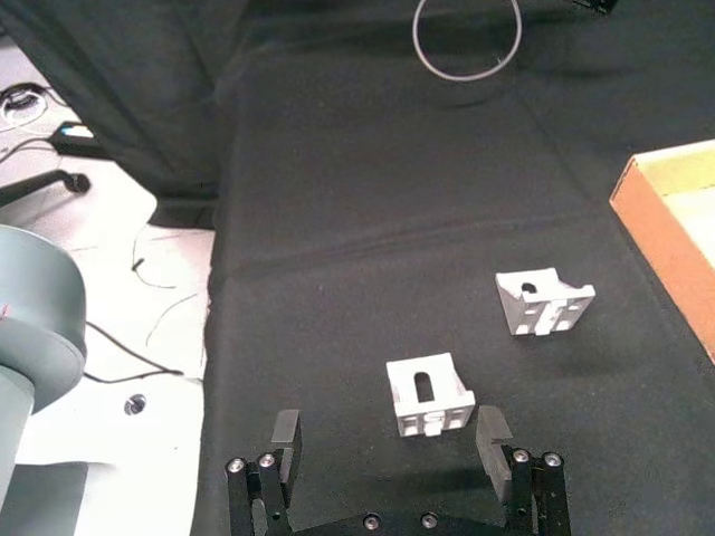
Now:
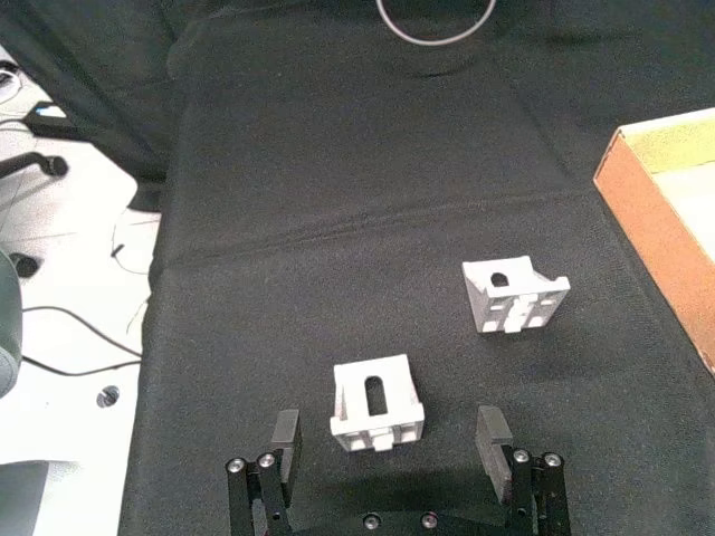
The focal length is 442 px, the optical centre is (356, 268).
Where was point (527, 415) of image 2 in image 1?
[558, 407]
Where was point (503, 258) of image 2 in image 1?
[531, 270]
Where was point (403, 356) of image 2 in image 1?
[447, 354]
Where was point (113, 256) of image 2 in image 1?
[133, 269]
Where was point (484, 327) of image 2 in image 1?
[517, 330]
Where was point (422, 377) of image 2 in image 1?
[463, 374]
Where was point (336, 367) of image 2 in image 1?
[388, 364]
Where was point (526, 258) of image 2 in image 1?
[552, 270]
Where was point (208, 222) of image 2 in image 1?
[264, 237]
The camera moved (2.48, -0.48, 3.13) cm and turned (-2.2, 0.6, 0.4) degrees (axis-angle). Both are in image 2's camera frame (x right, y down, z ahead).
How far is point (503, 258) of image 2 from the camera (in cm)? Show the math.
In image 1: (531, 270)
Lens distortion: small
Corrected for the turn = (531, 270) rotated by (2.2, -0.6, -0.4) degrees = (526, 252)
Shift in x = 526 - 503 = 23 px
Pixels from centre = 526 - 356 = 170 px
Depth = (focal length × move right - pixels from centre × move ahead) / shift = (442 × 2.48 - 170 × 3.13) / 23 = (1096.16 - 532.1) / 23 = 564.06 / 23 = 24.5 cm
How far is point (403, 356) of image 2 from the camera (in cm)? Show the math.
In image 1: (447, 354)
Lens distortion: small
Corrected for the turn = (447, 354) rotated by (2.2, -0.6, -0.4) degrees = (442, 336)
Shift in x = 442 - 403 = 39 px
Pixels from centre = 442 - 356 = 86 px
Depth = (focal length × move right - pixels from centre × move ahead) / shift = (442 × 2.48 - 86 × 3.13) / 39 = (1096.16 - 269.18) / 39 = 826.98 / 39 = 21.2 cm
